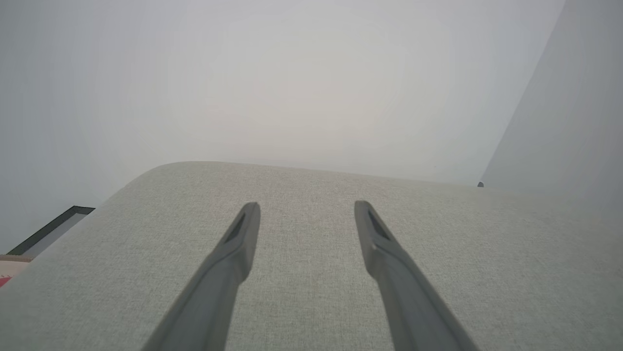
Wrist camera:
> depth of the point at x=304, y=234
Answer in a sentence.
The camera sees the point at x=304, y=234 at a depth of 30.1 centimetres.
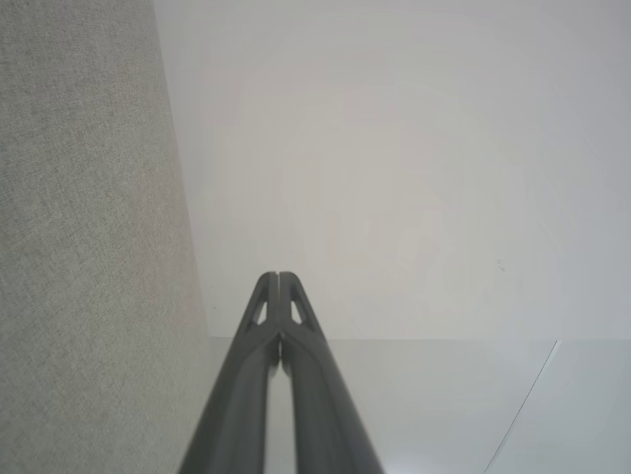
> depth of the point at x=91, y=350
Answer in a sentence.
The camera sees the point at x=91, y=350 at a depth of 19.4 centimetres.
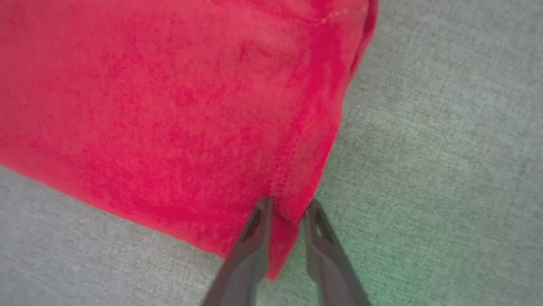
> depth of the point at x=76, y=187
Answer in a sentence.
The camera sees the point at x=76, y=187 at a depth of 10.8 centimetres.
